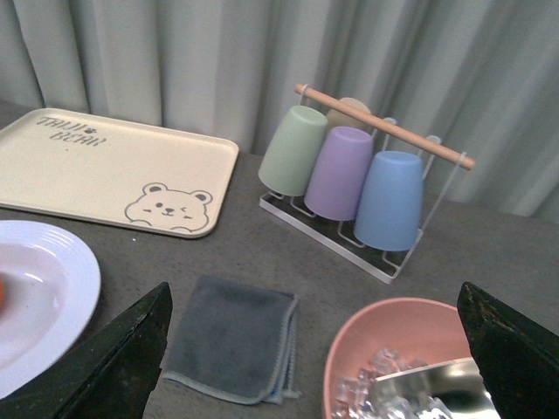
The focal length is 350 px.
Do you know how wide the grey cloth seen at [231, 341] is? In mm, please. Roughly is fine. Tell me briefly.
The grey cloth seen at [231, 341]: about 127 millimeters.

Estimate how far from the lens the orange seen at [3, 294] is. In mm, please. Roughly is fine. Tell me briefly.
Maybe 368 millimeters.

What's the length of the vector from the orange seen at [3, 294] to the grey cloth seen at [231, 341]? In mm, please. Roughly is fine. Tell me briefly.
250 millimeters

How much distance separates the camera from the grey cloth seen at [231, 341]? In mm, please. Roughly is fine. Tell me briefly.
Estimated at 360 millimeters.

